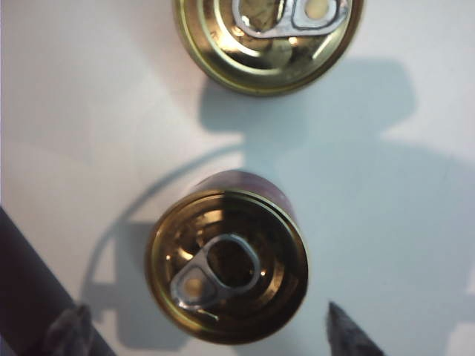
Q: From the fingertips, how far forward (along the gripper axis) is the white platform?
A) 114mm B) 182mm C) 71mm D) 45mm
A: C
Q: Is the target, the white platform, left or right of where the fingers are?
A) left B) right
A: A
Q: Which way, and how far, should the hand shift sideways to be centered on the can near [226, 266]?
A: right: 4mm
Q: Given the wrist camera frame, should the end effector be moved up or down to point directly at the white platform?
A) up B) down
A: A
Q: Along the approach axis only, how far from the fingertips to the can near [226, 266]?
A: 17mm
